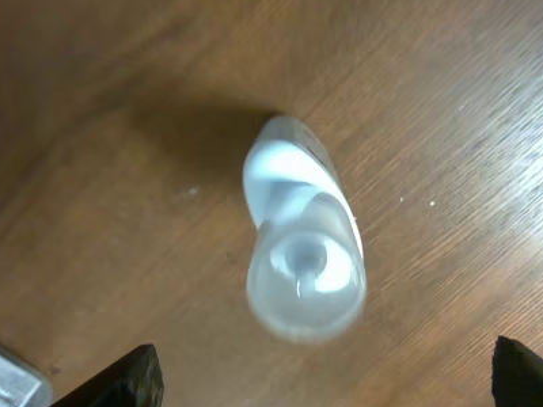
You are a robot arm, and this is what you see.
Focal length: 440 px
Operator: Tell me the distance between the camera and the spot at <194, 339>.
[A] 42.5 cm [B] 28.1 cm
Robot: B
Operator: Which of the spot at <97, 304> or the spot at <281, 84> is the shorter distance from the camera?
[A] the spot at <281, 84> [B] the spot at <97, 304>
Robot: A
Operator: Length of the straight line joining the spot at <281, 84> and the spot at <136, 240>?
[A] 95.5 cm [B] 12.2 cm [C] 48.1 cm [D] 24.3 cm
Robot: B
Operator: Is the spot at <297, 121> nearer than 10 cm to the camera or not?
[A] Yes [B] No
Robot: B
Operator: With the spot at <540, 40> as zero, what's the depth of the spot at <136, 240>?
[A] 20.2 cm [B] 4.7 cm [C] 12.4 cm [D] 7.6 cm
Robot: B
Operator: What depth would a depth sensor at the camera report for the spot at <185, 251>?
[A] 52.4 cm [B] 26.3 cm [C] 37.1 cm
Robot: B
